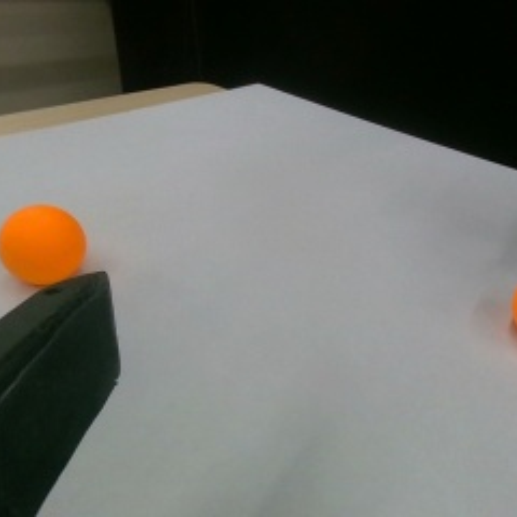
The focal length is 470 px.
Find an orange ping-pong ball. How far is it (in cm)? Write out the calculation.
Position in the image: (39, 233)
Opposite edges: (12, 273), (70, 215)
Apparent span = √((70 - 12)² + (273 - 215)²) = 82 px
Actual span ≈ 3.8 cm
Distance = focal length × actual span / apparent span = 470 × 3.8 / 82 = 21.8 cm
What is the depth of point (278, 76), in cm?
115.4
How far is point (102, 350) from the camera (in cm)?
8.2
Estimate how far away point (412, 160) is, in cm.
44.8
